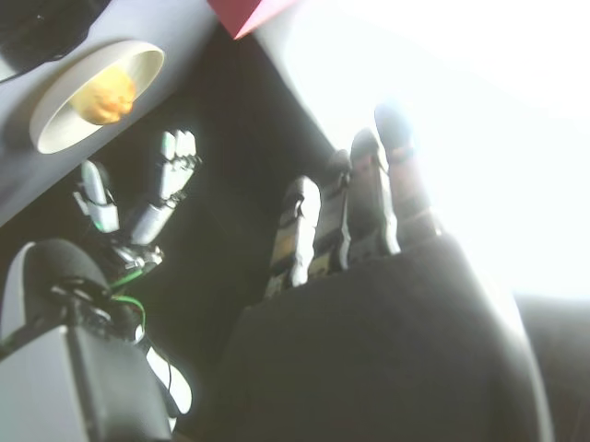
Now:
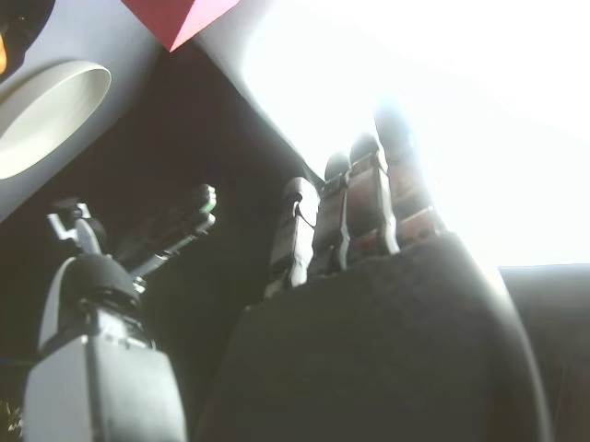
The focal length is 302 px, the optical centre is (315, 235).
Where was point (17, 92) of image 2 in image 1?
[78, 66]
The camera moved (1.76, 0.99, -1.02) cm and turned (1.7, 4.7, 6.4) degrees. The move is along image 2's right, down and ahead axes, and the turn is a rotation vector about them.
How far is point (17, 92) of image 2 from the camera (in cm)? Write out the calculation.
In image 1: (78, 66)
Lens distortion: too large to triangulate
Depth by eye ≈ 29.4 cm
